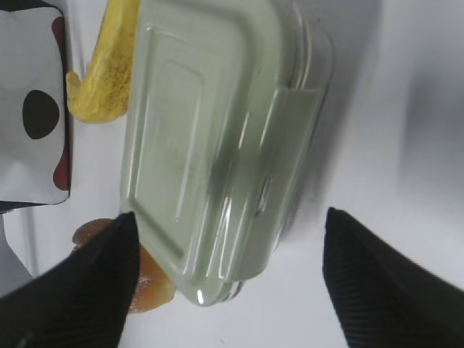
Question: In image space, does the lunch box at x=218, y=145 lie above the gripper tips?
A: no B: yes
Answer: B: yes

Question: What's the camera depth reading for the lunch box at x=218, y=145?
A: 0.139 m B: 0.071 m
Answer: A: 0.139 m

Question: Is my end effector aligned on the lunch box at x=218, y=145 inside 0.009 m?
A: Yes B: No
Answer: B: No

